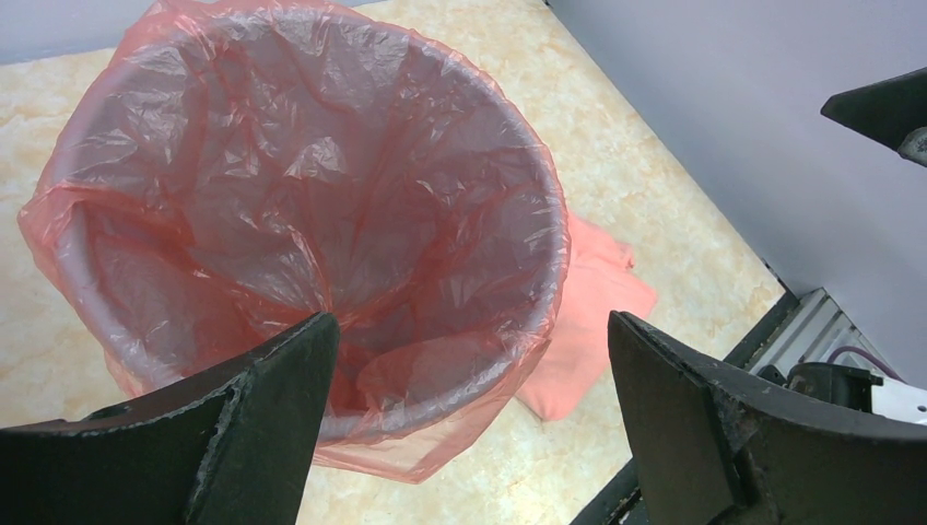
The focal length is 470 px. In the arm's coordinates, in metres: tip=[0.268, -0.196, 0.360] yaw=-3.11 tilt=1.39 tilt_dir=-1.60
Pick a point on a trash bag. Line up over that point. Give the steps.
Trash bag: pixel (297, 172)
Spot straight below the gripper: (419, 383)
Error right in the picture ≈ -0.080 m
Error up in the picture ≈ 0.165 m
Picture right, in the arm's axes = (cos(yaw), sin(yaw)) = (cos(-3.11), sin(-3.11)) = (-1.000, -0.032)
Picture up, in the arm's axes = (-sin(yaw), cos(yaw)) = (0.032, -1.000)
Move = error right × picture right + error up × picture up = -0.080 × (-1.000, -0.032) + 0.165 × (0.032, -1.000) = (0.085, -0.162) m
Target = tip + move = (0.268, -0.196) + (0.085, -0.162) = (0.353, -0.358) m
Length of the move = √(0.085² + (-0.162)²) = 0.183 m
Lined up before moving (within 0.02 m)? 0.183 ≥ 0.02, so no
